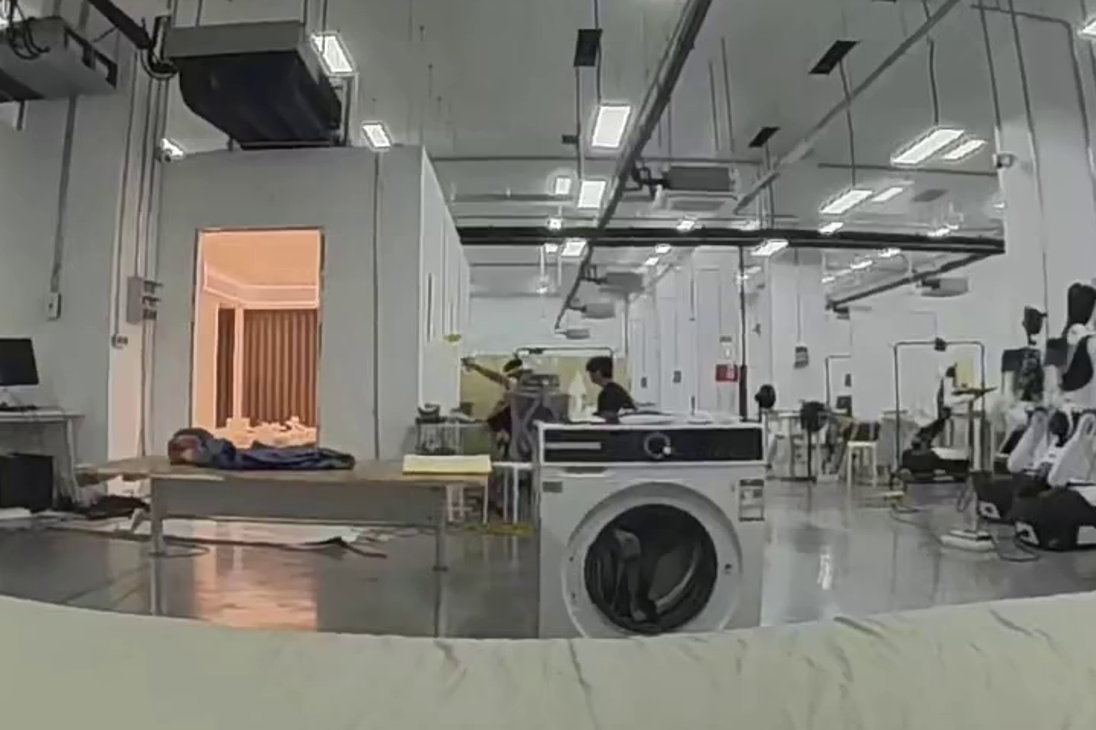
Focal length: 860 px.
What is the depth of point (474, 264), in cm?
845.2
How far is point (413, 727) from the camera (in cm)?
81.7
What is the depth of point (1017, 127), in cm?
664.5
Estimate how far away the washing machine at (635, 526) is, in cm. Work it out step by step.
Physical size ≈ 59.4 cm
Edge pixels: (537, 526), (764, 526)
Size in pixels = 764 - 537 = 227 px
Distance = focal length · physical size / size in pixels = 860 · 59.4 / 227 = 225.0 cm
